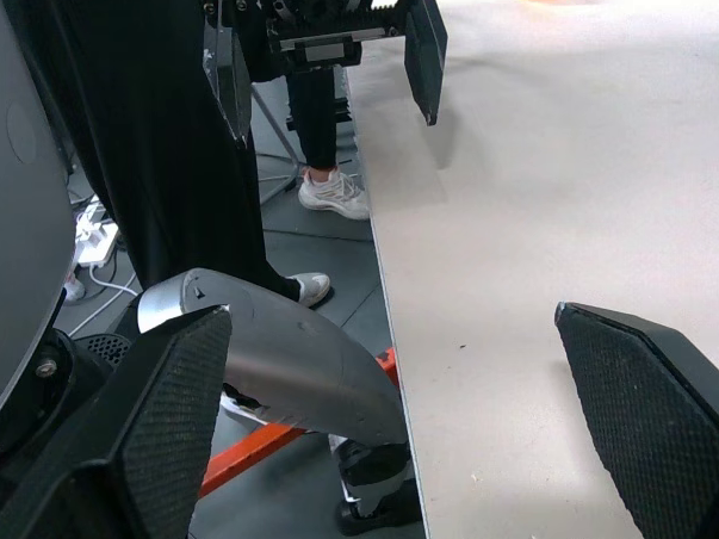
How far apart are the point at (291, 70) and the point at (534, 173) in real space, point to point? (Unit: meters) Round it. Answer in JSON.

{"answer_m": 0.12}

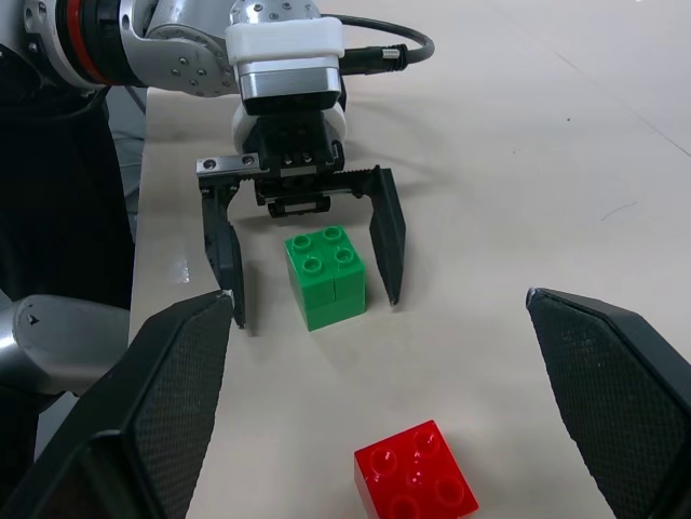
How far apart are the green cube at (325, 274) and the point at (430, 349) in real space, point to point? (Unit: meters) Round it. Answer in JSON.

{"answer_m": 0.06}

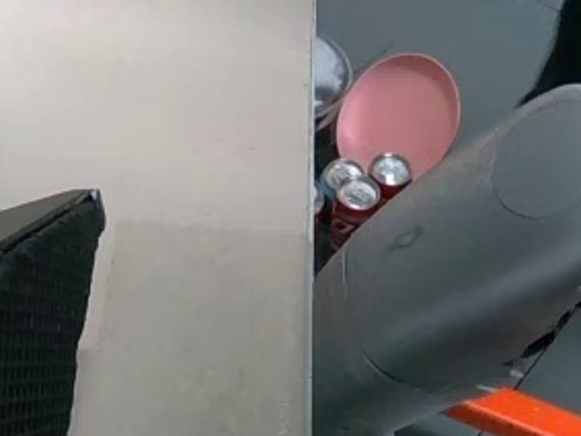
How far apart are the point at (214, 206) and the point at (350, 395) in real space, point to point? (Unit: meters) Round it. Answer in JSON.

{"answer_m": 0.29}

